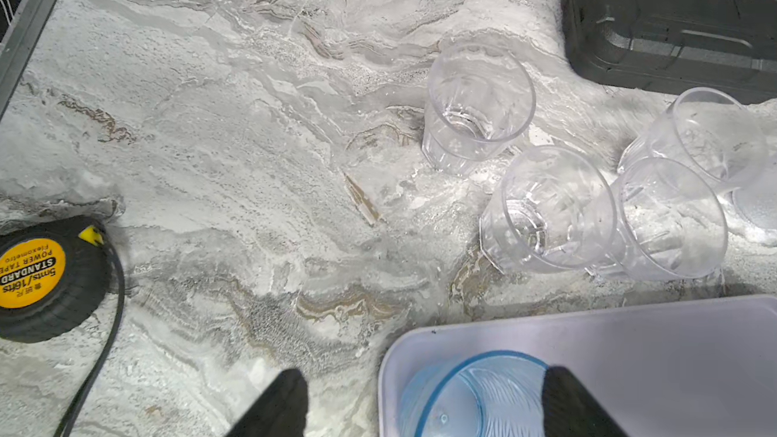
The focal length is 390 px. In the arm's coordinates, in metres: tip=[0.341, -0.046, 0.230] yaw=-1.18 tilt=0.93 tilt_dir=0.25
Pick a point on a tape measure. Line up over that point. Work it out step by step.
Tape measure: at (33, 280)
Spot straight below the gripper: (373, 377)
Gap right in the image ≈ -0.216 m
Gap up in the image ≈ 0.053 m
Image right, in the arm's axes = (cos(yaw), sin(yaw)) = (cos(-1.18), sin(-1.18)) = (0.381, -0.925)
Image up, in the arm's axes = (-sin(yaw), cos(yaw)) = (0.925, 0.381)
Move = gap right · image right + gap up · image up = -0.216 · (0.381, -0.925) + 0.053 · (0.925, 0.381) = (-0.033, 0.220) m
Target = tip + move = (0.341, -0.046) + (-0.033, 0.220) = (0.308, 0.174) m
Length of the move = √((-0.033)² + 0.220²) = 0.222 m
Lined up to begin with (within 0.02 m)? 0.222 ≥ 0.02, so no
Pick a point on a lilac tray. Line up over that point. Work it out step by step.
Lilac tray: at (726, 384)
Spot straight below the gripper: (373, 377)
Gap right in the image ≈ 0.292 m
Gap up in the image ≈ -0.007 m
Image right, in the arm's axes = (cos(yaw), sin(yaw)) = (cos(-1.18), sin(-1.18)) = (0.381, -0.925)
Image up, in the arm's axes = (-sin(yaw), cos(yaw)) = (0.925, 0.381)
Move = gap right · image right + gap up · image up = 0.292 · (0.381, -0.925) + (-0.007) · (0.925, 0.381) = (0.105, -0.273) m
Target = tip + move = (0.341, -0.046) + (0.105, -0.273) = (0.446, -0.319) m
Length of the move = √(0.105² + (-0.273)²) = 0.292 m
Lined up to begin with (within 0.02 m)? 0.292 ≥ 0.02, so no
